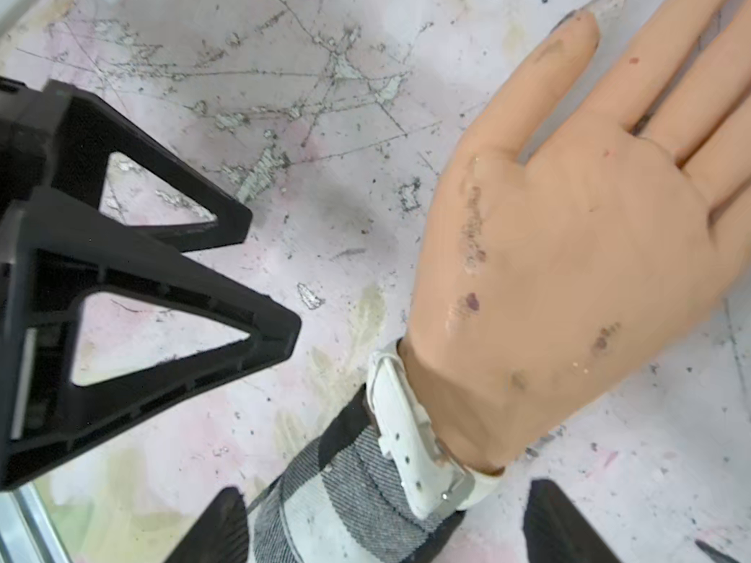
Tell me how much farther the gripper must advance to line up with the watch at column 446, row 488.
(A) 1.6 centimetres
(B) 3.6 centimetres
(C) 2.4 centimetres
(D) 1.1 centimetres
(B)
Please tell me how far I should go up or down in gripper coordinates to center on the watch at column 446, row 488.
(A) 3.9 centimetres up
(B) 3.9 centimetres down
(B)
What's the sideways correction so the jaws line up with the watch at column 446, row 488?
1.9 centimetres to the right.
